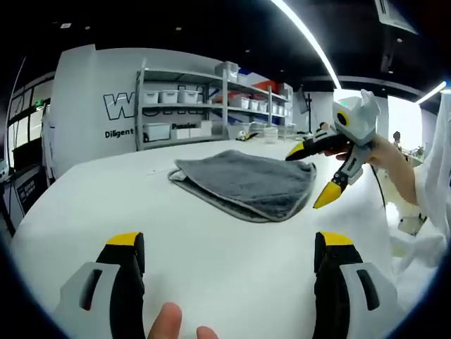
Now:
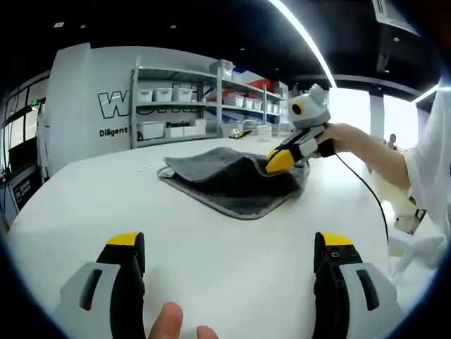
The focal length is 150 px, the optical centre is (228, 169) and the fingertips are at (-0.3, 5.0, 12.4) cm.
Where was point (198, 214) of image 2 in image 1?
[205, 216]
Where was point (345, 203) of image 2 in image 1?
[350, 205]
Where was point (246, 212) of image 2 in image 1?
[255, 216]
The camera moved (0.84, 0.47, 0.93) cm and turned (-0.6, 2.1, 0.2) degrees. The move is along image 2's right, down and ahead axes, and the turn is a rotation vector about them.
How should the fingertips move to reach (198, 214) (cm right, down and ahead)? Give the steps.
In image 1: (205, 216)
Lens distortion: small
With the camera's turn undone = (205, 216) rotated by (0.6, -2.1, -0.2) degrees = (200, 215)
Parallax in x = 200 - 198 = 2 px, too small to triangulate
Estimated depth ≈ 21.1 cm
Right of the camera ≈ -4.4 cm
Down from the camera ≈ 6.6 cm
Offset = (right, down, depth) - fingertips = (-4.4, 6.6, 21.1) - (-0.3, 5.0, 12.4) = (-4.1, 1.6, 8.7) cm
Between the fingers? no
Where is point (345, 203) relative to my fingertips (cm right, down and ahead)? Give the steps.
In image 1: (350, 205)
Lens distortion: too large to triangulate
Estimated depth ≈ 21.6 cm
Right of the camera ≈ 22.4 cm
Down from the camera ≈ 6.5 cm
Offset = (right, down, depth) - fingertips = (22.4, 6.5, 21.6) - (-0.3, 5.0, 12.4) = (22.7, 1.5, 9.2) cm
Between the fingers? no
